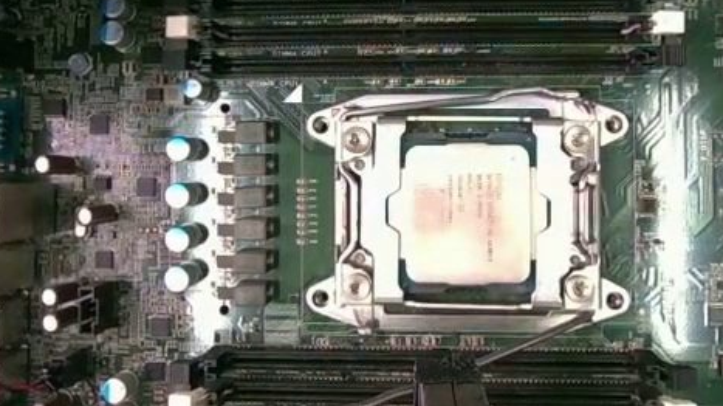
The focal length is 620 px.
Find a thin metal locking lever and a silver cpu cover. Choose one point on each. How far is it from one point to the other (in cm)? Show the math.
Thin metal locking lever: at (539, 341), depth ~ 19.4 cm
Silver cpu cover: at (463, 110), depth ~ 19.7 cm
Gap in the image plane ~ 7.7 cm
Depth gap = 19.7 - 19.4 = 0.3 cm
Total distance = sqrt(gap in the image plane**2 + depth gap**2) = sqrt(7.7**2 + 0.3**2) = 7.7 cm
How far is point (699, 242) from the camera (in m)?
0.195
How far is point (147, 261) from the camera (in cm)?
20.2
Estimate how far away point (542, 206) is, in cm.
19.1
